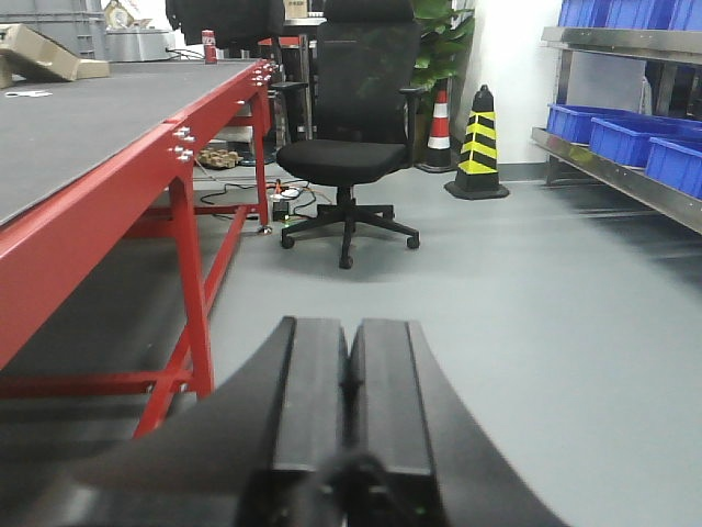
proximity winner the point at (337, 37) vs the point at (670, 29): point at (670, 29)
proximity winner the point at (482, 286) vs the point at (487, 214): point at (482, 286)
proximity winner the point at (491, 183) vs the point at (575, 281): point at (575, 281)
the point at (575, 281) to the point at (337, 37) straight line (feet): 5
the point at (487, 402) observed depth (feet): 5
3D distance between the point at (487, 214) and the point at (670, 29) (feet): 4
direct distance the point at (491, 183)–the point at (487, 402) (feet): 6
